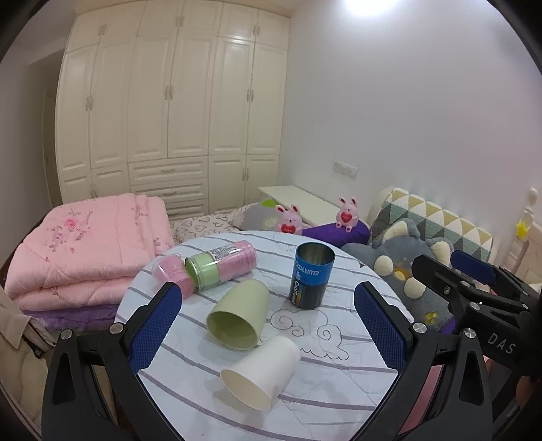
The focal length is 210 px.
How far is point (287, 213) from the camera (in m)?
0.831
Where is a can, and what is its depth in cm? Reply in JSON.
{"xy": [305, 281], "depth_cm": 32.4}
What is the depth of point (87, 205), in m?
1.025
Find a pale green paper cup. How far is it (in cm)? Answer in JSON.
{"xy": [245, 302], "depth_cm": 27.6}
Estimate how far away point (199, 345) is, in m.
0.262
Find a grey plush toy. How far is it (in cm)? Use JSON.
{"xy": [392, 253], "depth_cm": 79.4}
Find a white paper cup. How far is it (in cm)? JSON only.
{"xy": [258, 377], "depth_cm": 17.2}
